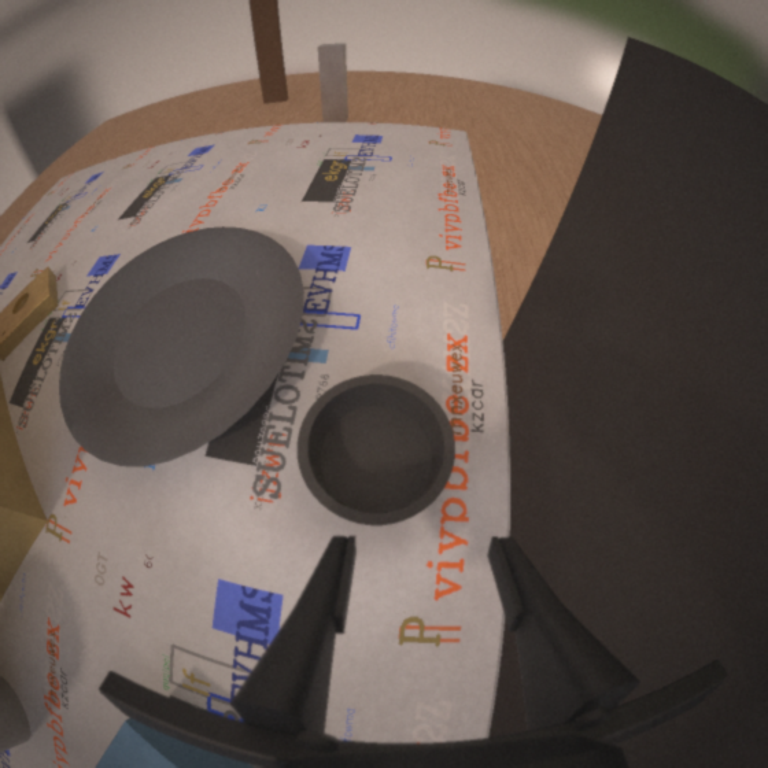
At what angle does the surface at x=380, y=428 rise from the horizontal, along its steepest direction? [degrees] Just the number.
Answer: 0
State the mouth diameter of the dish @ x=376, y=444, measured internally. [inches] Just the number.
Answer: 2
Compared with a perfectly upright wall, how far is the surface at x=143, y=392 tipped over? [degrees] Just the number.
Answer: 90
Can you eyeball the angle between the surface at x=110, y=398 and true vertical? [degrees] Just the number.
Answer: 62
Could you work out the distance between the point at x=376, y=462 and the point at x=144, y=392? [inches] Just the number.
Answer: 5
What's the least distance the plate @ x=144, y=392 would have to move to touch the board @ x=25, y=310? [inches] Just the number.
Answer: 3
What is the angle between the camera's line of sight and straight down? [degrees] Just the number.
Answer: 28
